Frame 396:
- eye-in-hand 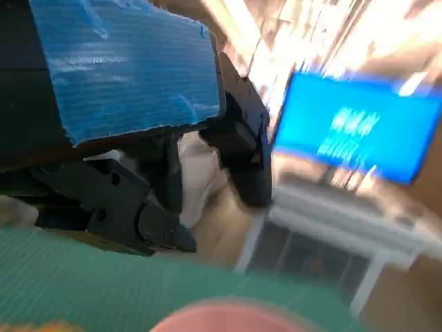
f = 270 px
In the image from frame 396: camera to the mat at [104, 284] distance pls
around 0.36 metres

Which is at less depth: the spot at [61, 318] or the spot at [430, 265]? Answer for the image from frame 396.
the spot at [61, 318]

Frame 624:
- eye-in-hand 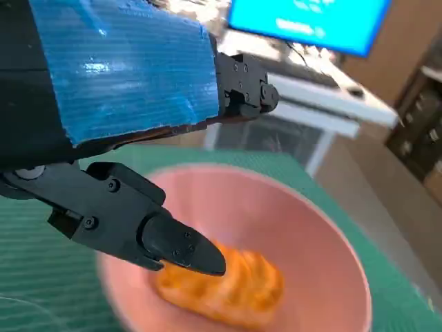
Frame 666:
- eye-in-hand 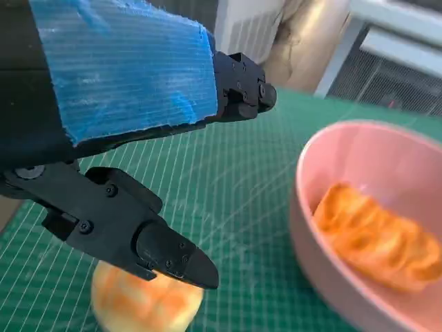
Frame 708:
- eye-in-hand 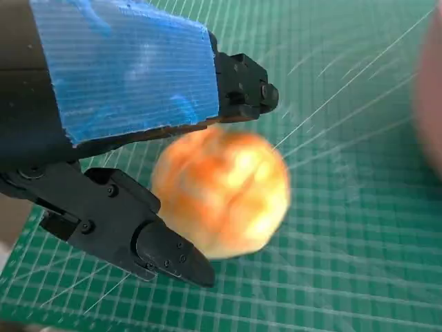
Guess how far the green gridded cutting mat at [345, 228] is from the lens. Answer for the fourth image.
around 0.16 metres

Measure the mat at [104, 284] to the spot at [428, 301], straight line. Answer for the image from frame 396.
around 2.59 metres

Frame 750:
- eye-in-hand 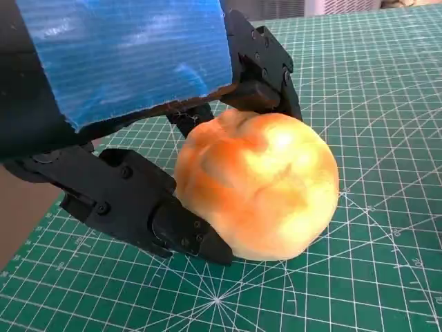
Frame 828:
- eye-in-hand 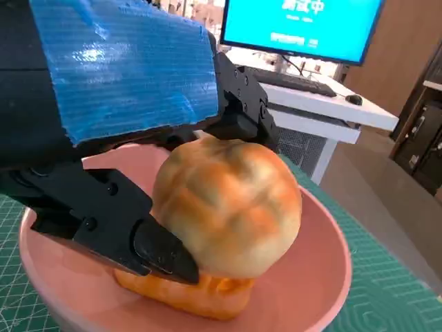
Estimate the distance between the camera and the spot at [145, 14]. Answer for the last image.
around 0.07 metres

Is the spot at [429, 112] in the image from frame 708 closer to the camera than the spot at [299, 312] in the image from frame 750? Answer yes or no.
yes

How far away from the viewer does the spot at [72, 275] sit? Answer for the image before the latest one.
around 0.22 metres

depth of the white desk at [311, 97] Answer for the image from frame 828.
around 1.01 metres

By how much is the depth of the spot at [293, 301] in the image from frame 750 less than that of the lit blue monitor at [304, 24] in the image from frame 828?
0.87 metres

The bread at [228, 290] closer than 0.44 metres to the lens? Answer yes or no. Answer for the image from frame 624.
yes

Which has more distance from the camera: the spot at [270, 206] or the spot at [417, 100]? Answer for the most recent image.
the spot at [417, 100]

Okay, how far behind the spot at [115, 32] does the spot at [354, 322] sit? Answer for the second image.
around 0.12 metres

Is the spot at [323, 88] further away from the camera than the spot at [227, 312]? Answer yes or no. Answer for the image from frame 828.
yes

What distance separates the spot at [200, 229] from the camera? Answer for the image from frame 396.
around 2.09 metres

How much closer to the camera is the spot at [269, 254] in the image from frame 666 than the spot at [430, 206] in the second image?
1.82 metres

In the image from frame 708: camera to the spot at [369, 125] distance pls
around 0.20 metres

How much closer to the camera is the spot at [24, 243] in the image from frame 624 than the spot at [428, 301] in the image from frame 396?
1.80 metres

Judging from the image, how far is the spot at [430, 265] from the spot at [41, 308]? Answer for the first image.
around 3.53 metres

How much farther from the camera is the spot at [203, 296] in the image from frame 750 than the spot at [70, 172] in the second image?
0.12 metres

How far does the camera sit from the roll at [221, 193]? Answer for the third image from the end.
around 0.13 metres

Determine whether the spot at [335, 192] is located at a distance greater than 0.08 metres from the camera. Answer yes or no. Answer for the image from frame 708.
yes

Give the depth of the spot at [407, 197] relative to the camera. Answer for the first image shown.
around 3.47 metres

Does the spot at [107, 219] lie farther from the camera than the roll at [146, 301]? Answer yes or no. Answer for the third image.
no

